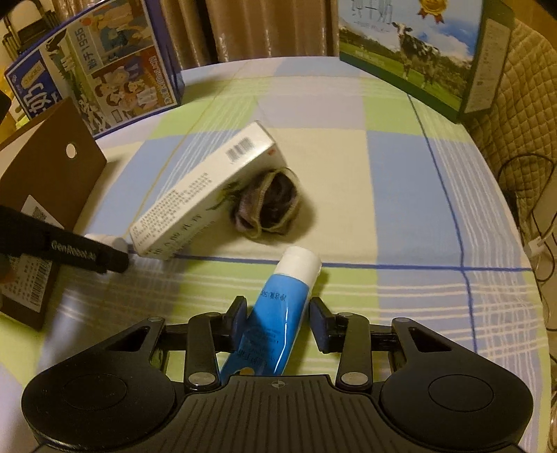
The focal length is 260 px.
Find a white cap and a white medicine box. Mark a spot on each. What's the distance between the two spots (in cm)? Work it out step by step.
White cap: pixel (298, 263), depth ≈ 14.4 cm
White medicine box: pixel (205, 194), depth ≈ 16.6 cm
Difference across the image ≈ 7.3 cm
Depth difference = 16.6 − 14.4 = 2.2 cm
Straight-line distance = √(difference across the image² + depth difference²) = √(7.3² + 2.2²) = 7.6 cm
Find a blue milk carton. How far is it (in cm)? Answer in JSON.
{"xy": [97, 70], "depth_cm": 25.6}
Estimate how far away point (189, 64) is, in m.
1.196
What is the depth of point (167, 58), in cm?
29.4
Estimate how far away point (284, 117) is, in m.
0.301
